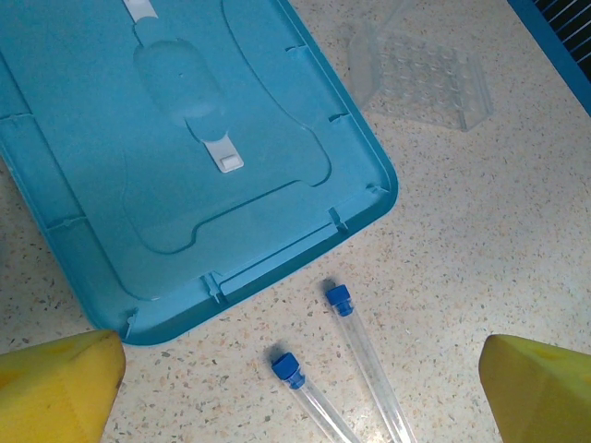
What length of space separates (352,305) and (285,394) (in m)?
0.075

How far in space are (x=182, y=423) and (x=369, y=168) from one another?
23.0 centimetres

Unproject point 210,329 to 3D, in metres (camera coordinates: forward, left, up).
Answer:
(0.226, 0.054, -0.069)

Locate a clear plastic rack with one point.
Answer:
[429,79]

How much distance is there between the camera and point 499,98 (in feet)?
1.356

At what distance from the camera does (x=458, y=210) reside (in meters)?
0.333

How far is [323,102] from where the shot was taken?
1.023 ft

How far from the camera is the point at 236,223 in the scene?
9.74 inches

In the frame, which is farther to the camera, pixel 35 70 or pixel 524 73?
pixel 524 73

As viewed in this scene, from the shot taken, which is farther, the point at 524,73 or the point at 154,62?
the point at 524,73

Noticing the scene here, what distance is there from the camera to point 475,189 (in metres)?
0.350

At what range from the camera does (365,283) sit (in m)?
0.275

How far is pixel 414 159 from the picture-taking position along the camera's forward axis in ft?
1.099

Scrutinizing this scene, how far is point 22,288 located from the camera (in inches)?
7.84

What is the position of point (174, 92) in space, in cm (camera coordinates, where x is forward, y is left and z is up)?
(26.4, 8.9, 9.5)

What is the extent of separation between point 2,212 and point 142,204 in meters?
0.076

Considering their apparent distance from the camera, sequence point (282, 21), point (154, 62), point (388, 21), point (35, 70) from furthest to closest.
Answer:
point (388, 21), point (282, 21), point (154, 62), point (35, 70)

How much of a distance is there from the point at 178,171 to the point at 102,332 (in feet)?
0.573
